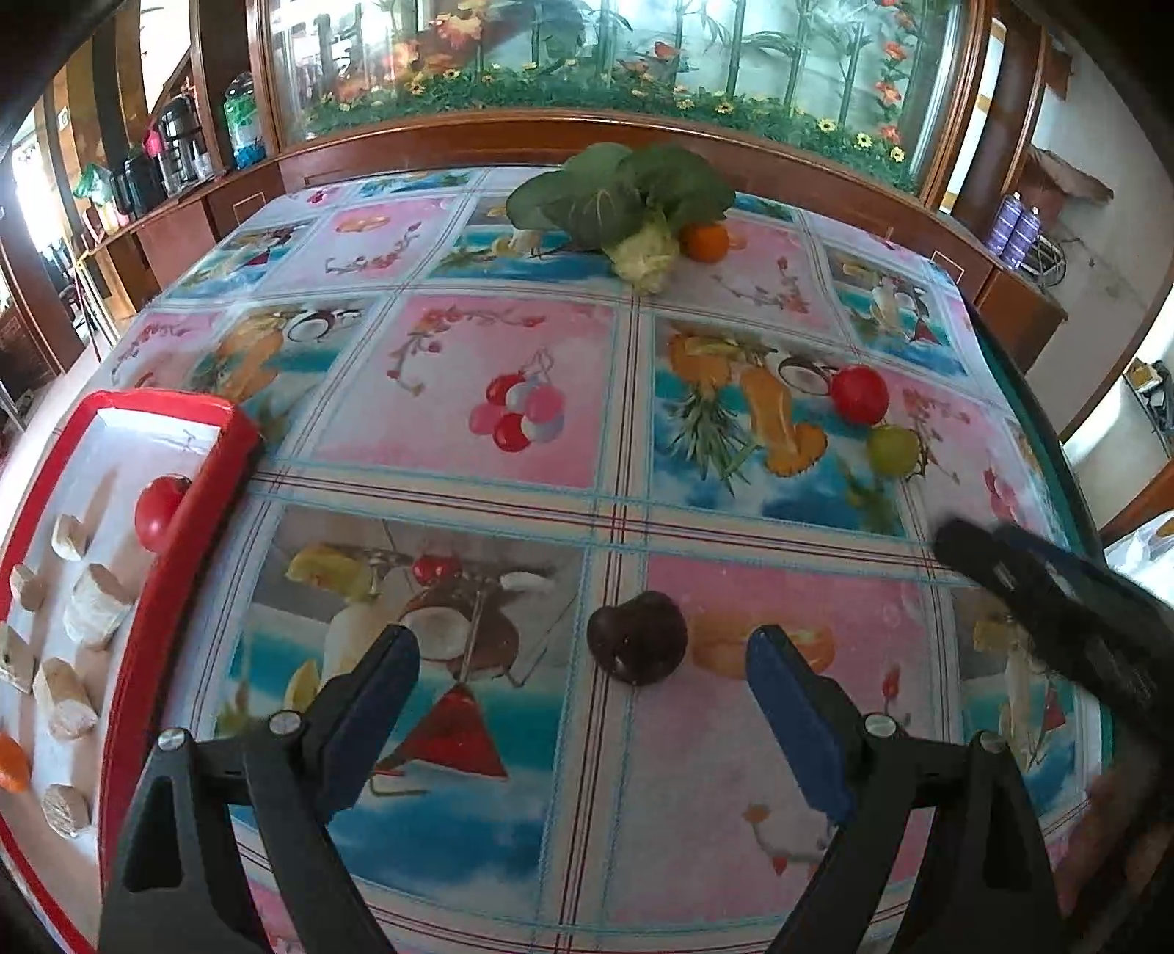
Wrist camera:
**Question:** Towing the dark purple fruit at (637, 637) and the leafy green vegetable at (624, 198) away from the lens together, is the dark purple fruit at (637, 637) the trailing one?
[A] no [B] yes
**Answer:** [B]

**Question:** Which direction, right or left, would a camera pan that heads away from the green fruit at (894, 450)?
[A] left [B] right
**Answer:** [A]

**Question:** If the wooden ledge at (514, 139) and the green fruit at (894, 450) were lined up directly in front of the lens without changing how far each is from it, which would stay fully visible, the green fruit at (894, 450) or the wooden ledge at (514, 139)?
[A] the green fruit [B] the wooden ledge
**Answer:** [A]

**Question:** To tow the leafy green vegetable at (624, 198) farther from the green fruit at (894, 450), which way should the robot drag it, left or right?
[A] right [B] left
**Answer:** [B]

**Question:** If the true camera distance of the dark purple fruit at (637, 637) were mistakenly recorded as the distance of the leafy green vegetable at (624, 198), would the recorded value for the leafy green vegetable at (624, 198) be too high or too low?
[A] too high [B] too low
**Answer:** [B]

